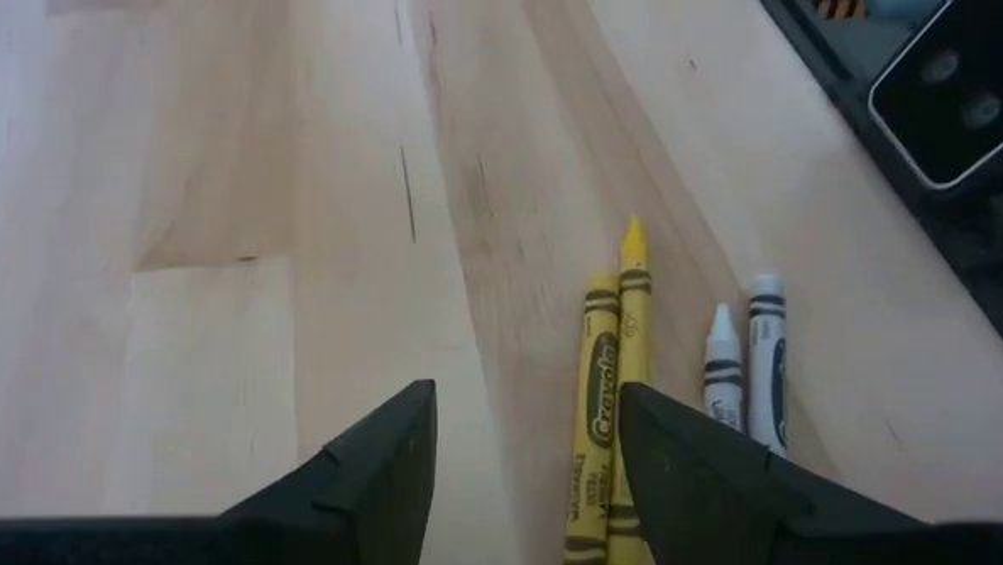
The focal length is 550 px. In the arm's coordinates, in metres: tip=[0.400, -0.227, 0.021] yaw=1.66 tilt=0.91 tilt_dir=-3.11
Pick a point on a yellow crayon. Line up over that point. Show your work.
Yellow crayon: at (596, 442)
Going straight down, the gripper lands at: (517, 440)
Error right in the picture ≈ 0.017 m
Error up in the picture ≈ -0.003 m
Picture right, in the arm's axes = (cos(yaw), sin(yaw)) = (cos(1.66), sin(1.66)) = (-0.089, 0.996)
Picture up, in the arm's axes = (-sin(yaw), cos(yaw)) = (-0.996, -0.089)
Move = error right × picture right + error up × picture up = 0.017 × (-0.089, 0.996) + (-0.003) × (-0.996, -0.089) = (0.001, 0.017) m
Goal = tip + move = (0.400, -0.227) + (0.001, 0.017) = (0.401, -0.210) m
Distance to move = √(0.001² + 0.017²) = 0.017 m
Lined up before moving (within 0.02 m)? 0.017 < 0.02, so yes
